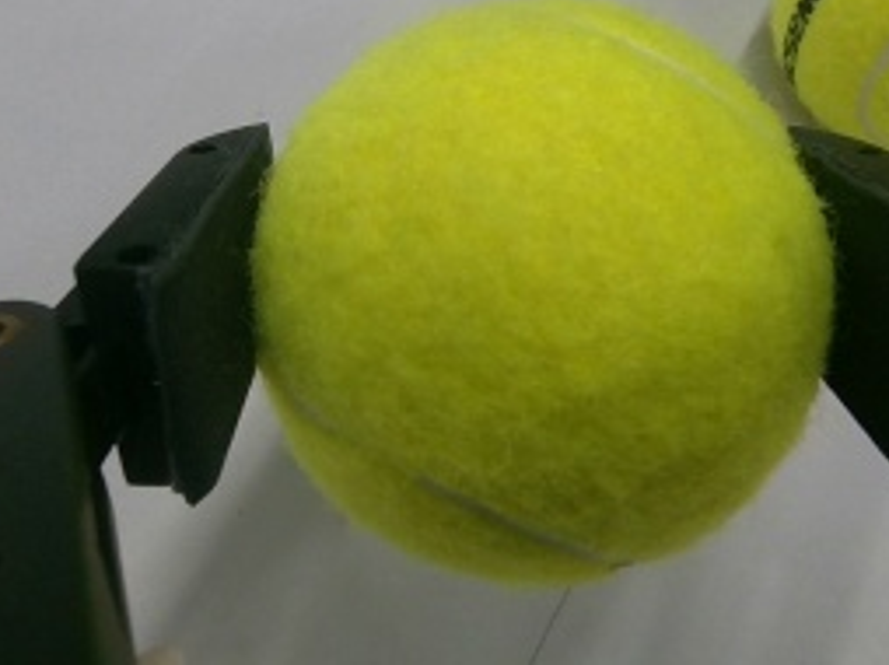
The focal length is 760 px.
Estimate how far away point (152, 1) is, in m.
0.165
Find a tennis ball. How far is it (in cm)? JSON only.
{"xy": [540, 260], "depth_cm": 7.6}
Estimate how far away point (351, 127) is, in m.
0.085
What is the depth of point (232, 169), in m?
0.095
